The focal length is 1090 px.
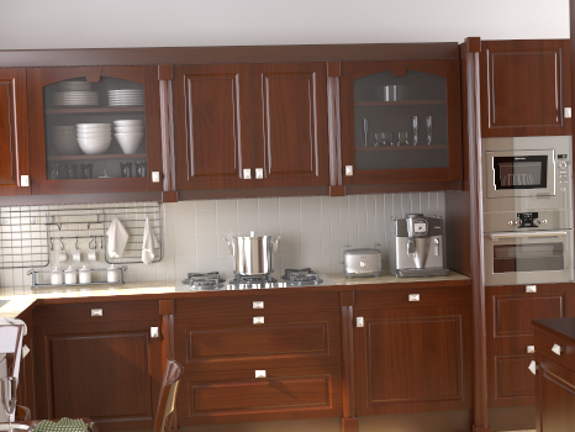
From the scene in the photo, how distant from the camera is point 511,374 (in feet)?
18.4

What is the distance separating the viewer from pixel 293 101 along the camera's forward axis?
557 centimetres

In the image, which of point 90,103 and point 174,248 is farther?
point 174,248

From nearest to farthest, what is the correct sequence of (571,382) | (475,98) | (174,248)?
(571,382), (475,98), (174,248)

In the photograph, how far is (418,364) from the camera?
18.3 feet

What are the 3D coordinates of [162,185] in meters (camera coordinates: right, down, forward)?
(-0.63, -0.15, 5.53)

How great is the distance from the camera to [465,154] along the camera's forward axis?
561 centimetres

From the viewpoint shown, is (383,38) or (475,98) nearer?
(475,98)

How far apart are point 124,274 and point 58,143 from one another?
0.89 m

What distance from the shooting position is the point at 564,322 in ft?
13.4

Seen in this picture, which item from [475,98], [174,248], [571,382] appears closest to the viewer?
[571,382]

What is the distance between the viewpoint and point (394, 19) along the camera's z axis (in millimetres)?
6057

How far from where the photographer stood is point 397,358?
5.55 metres

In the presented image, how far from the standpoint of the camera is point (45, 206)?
19.5 ft

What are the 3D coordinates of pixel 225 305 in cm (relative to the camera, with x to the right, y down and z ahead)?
(-31, 45, 547)

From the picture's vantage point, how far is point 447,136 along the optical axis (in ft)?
18.5

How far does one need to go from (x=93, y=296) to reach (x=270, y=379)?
3.20 ft

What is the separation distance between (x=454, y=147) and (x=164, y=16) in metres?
1.72

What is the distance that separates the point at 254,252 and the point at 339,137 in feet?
2.42

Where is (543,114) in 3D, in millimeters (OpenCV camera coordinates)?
(1318, -524, 5564)

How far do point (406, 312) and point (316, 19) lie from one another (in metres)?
1.71

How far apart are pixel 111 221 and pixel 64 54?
0.97m

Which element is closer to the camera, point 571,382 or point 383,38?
point 571,382
